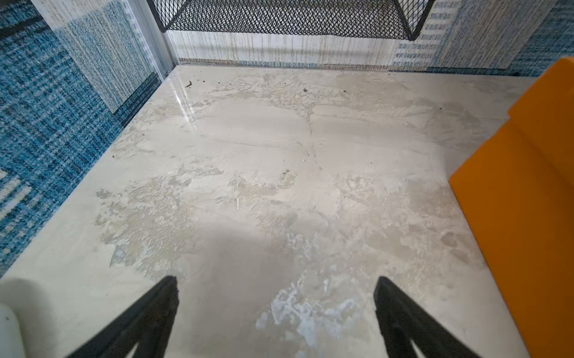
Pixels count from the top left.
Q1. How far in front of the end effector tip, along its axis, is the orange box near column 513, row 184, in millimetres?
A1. 60 millimetres forward.

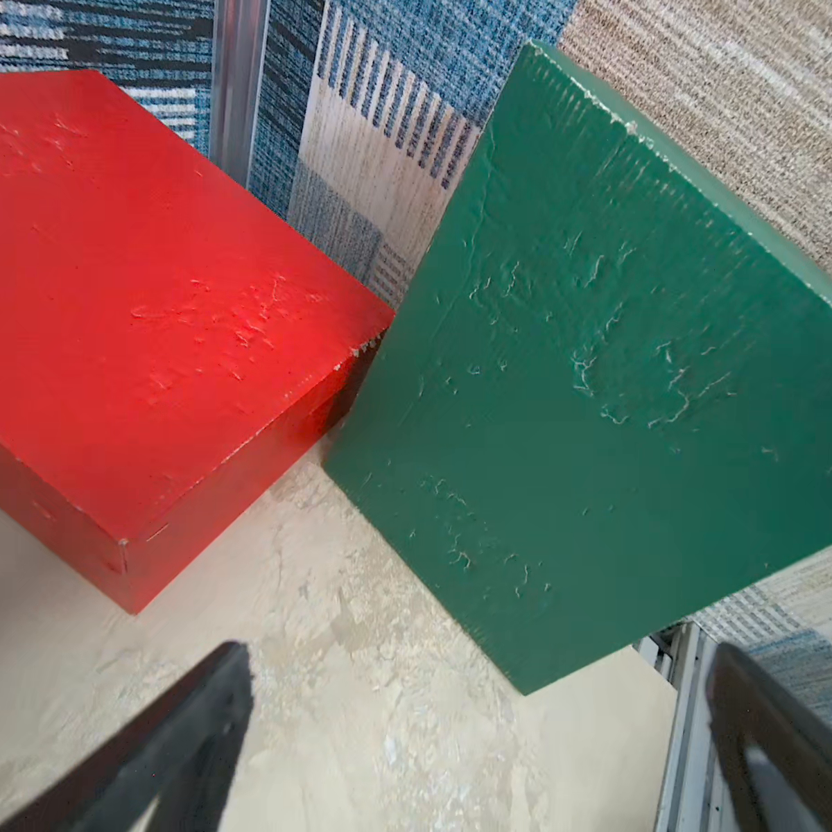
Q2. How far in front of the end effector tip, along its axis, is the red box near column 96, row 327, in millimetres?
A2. 195 millimetres forward.

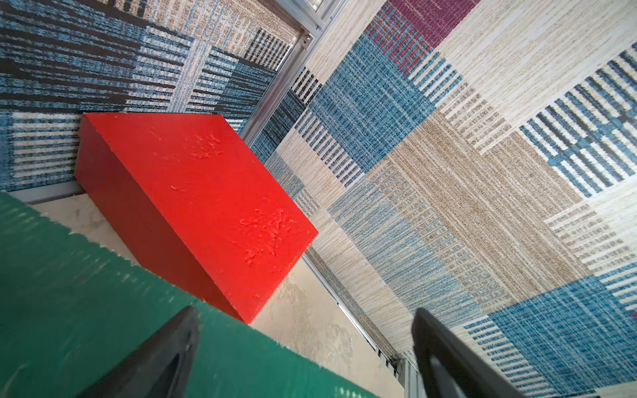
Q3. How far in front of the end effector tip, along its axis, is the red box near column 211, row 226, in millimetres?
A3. 194 millimetres forward.

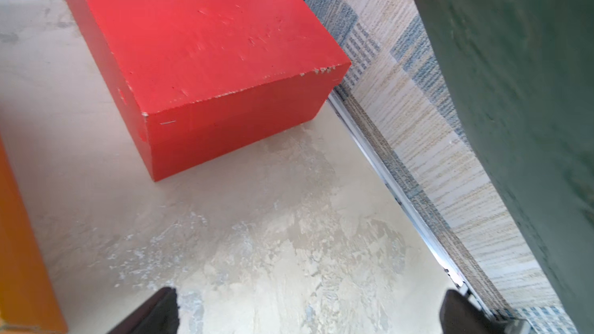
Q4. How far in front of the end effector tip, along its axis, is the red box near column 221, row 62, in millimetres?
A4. 207 millimetres forward.

